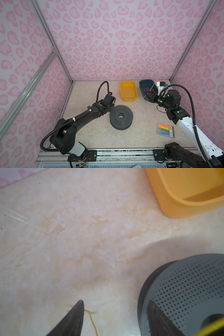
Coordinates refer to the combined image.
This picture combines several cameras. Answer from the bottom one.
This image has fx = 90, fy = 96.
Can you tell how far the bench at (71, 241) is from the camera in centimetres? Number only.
25.2
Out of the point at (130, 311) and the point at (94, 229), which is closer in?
point at (130, 311)
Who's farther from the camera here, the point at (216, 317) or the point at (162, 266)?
point at (162, 266)
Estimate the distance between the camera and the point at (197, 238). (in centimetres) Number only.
19.4
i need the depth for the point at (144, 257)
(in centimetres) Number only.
20.8
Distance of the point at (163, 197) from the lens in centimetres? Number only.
18.2
